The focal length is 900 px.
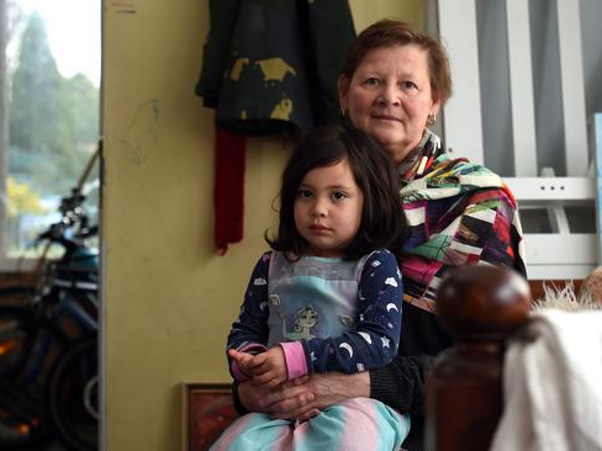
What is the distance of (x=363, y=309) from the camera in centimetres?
150

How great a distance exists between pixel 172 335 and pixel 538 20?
1514mm

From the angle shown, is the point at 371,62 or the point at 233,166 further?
the point at 233,166

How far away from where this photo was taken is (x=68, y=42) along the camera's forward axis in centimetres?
482

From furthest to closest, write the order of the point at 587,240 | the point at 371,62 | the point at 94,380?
the point at 94,380, the point at 587,240, the point at 371,62

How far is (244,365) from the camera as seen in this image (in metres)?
1.45

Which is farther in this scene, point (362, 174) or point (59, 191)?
point (59, 191)

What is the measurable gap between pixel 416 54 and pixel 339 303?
645 mm

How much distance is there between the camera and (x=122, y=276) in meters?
2.87

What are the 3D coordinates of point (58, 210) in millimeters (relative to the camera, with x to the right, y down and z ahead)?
(-1150, -73, 4311)

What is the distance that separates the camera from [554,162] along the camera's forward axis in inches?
107

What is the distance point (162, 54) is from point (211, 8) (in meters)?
0.25

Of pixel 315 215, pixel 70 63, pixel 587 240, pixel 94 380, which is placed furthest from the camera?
pixel 70 63

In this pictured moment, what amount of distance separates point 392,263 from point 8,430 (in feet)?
10.4

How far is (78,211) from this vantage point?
4.38 metres

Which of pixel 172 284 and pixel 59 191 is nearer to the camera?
pixel 172 284

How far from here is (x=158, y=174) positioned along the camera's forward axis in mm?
2869

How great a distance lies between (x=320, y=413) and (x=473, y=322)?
760 mm

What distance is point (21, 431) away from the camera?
420 cm

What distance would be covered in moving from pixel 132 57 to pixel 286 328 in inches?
62.3

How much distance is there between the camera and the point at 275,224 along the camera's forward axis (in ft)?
9.10

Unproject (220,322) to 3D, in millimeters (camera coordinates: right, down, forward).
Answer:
(-256, 308, 2869)

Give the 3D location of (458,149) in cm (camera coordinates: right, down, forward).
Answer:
(44, -21, 254)
